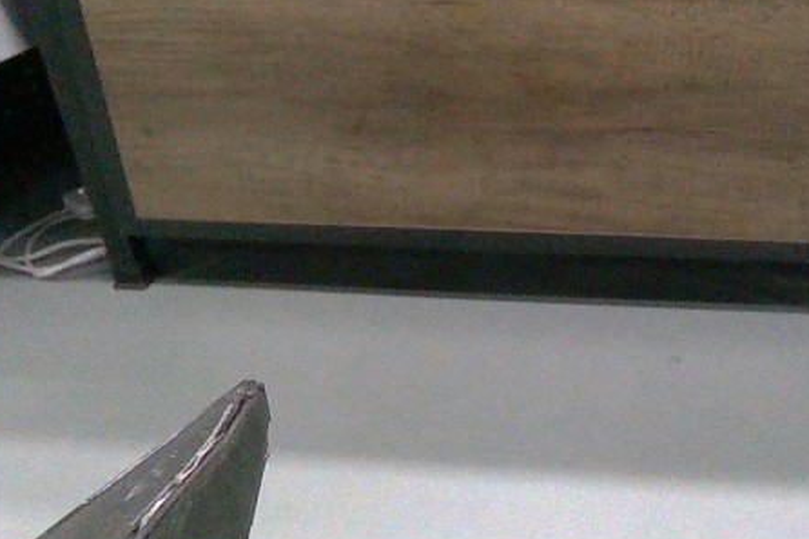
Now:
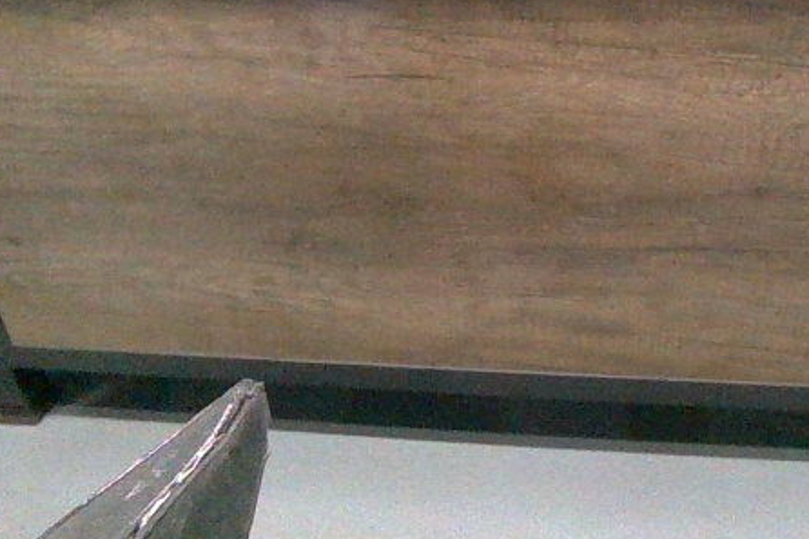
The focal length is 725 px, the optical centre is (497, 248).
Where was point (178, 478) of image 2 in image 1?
on the gripper
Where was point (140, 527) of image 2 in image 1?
on the gripper
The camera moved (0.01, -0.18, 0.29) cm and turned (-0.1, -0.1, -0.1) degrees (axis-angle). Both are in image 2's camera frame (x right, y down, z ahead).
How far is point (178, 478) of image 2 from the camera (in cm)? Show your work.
In image 1: it moves with the camera, so can't triangulate
Estimated depth ≈ 7.8 cm
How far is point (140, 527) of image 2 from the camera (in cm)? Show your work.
In image 1: it moves with the camera, so can't triangulate
Estimated depth ≈ 7.1 cm
